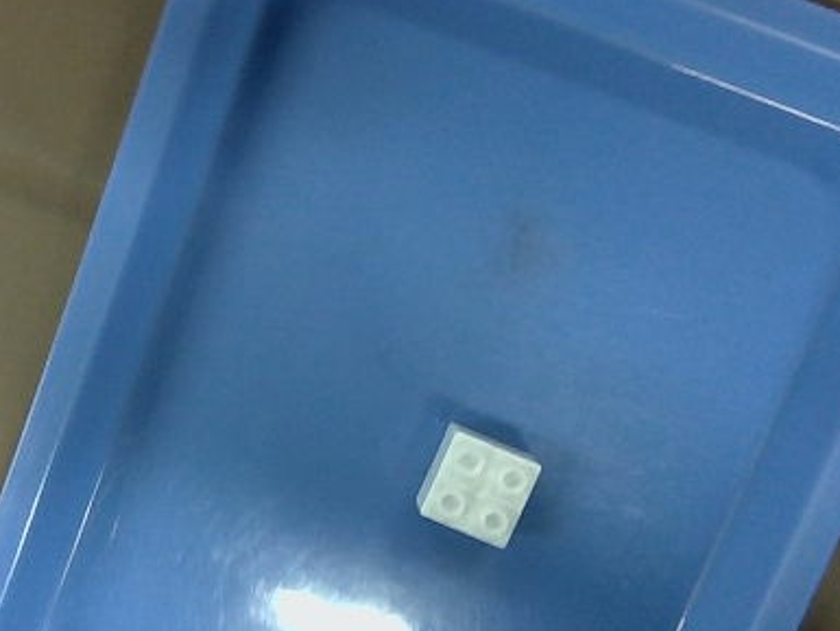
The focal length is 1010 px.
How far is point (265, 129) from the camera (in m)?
0.37
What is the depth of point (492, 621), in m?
0.39
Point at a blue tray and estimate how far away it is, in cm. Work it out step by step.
Position in the image: (485, 162)
Endpoints: (84, 260), (837, 539)
Size in the image = sqrt((837 - 84)^2 + (539 - 260)^2) = 803 px
Real size: about 27.5 cm
Depth = focal length * real size / size in the image = 1010 * 27.5 / 803 = 34.6 cm
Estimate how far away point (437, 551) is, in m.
0.39
